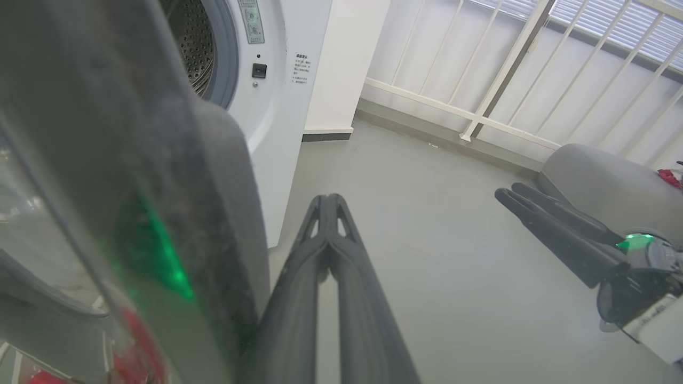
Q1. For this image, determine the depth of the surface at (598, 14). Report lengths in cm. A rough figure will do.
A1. 126

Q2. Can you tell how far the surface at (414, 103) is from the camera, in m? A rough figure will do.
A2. 1.89

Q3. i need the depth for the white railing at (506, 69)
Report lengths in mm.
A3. 1529

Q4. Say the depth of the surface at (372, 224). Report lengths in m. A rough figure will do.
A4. 0.94

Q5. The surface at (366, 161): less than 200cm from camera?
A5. yes

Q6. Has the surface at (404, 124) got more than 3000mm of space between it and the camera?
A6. no

